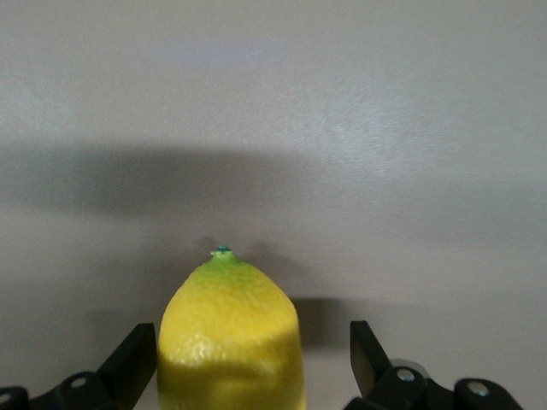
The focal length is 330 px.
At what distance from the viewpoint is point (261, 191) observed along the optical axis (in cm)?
15.8

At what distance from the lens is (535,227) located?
16.5 cm

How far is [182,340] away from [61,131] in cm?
11.1

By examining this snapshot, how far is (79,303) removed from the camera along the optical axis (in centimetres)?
16.3

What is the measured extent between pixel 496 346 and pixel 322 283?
101mm

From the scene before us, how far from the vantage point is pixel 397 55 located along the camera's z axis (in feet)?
0.496

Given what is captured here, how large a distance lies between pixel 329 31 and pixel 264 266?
0.114m

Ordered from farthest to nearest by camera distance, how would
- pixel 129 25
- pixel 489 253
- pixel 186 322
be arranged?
pixel 489 253 → pixel 129 25 → pixel 186 322

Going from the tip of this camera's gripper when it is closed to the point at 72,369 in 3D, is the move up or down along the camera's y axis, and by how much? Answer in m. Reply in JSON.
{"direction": "down", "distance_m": 0.024}

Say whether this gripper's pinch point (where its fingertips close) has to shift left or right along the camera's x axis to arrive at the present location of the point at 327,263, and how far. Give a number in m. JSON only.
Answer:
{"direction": "right", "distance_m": 0.037}

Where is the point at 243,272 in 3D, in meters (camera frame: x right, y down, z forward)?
(-0.013, 0.027, 0.134)

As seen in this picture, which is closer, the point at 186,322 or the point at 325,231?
the point at 186,322

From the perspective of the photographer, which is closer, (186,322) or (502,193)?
(186,322)

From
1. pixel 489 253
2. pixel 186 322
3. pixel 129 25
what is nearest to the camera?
pixel 186 322

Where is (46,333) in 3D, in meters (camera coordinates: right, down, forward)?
(-0.115, 0.064, 0.165)

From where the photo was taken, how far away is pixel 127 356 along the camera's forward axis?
0.121 meters

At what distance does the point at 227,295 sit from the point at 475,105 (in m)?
0.143

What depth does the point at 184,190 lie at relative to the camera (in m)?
0.157

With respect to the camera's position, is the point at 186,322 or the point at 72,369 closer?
the point at 186,322

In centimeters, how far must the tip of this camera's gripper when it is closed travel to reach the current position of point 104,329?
7.5

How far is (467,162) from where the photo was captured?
16.0 centimetres

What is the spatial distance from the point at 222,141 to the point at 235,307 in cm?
7.6

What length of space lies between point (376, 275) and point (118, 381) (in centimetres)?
12.1

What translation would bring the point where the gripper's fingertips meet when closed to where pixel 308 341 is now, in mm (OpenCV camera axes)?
(28, 10, 6)

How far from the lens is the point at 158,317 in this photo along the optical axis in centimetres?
16.6

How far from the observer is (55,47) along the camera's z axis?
0.146 m

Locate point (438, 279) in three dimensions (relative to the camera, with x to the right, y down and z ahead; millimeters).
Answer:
(83, 37, 168)
